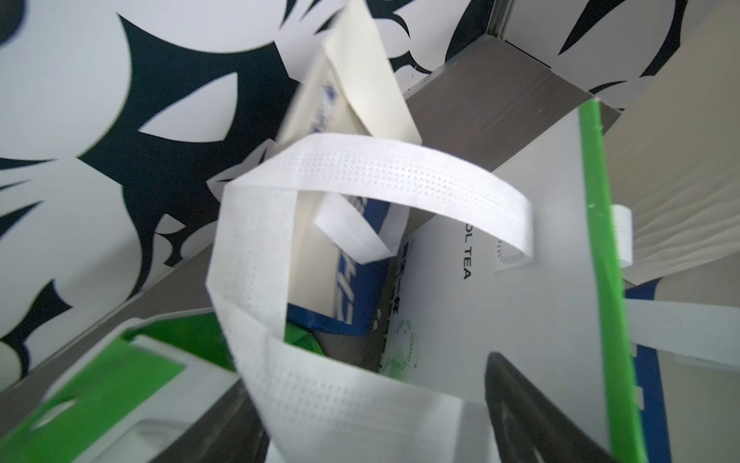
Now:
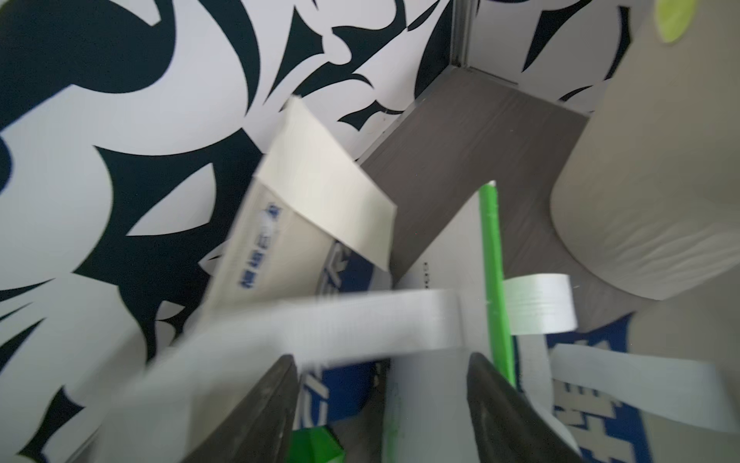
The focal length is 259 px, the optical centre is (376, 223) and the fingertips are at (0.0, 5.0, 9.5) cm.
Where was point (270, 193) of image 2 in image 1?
[332, 71]
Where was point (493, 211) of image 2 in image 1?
[598, 125]
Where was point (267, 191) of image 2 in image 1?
[330, 69]
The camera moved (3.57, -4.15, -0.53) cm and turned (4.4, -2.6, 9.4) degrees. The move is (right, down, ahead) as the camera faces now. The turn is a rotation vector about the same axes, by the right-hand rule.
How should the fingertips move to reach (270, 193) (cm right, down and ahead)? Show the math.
Same point in image 1: (332, 71)
Lens distortion: small, but non-square pixels can throw off triangulation
Depth by eye ≈ 16.2 cm
Right of the camera = (x - centre x) * depth / focal length = (270 - 376) * 16.2 / 259 = -6.6 cm
Down from the camera = (y - centre y) * depth / focal length = (193 - 223) * 16.2 / 259 = -1.9 cm
From the fingertips = (right, down, depth) - fingertips = (-6.6, -1.9, 16.2) - (0.0, 5.0, 9.5) = (-6.6, -6.9, 6.7) cm
Between the fingers? no
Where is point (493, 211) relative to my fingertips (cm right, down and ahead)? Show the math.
Same point in image 1: (598, 125)
Lens distortion: small
With the camera's turn undone = (598, 125) rotated by (-4.4, 2.6, -9.4) degrees = (594, 108)
Disparity in y = 108 - 211 = -103 px
Pixels from centre = 108 - 223 = -115 px
Depth = (focal length * move down - pixels from centre * move ahead) / disparity = (259 * (-4.15) - (-115) * (-0.53)) / (-103) = (-1074.85 - 60.95) / (-103) = -1135.8 / (-103) = 11.0 cm
Right of the camera = (x - centre x) * depth / focal length = (493 - 376) * 11.0 / 259 = 5.0 cm
Down from the camera = (y - centre y) * depth / focal length = (211 - 223) * 11.0 / 259 = -0.5 cm
From the fingertips = (right, down, depth) - fingertips = (5.0, -0.5, 11.0) - (0.0, 5.0, 9.5) = (5.0, -5.5, 1.5) cm
Between the fingers? no
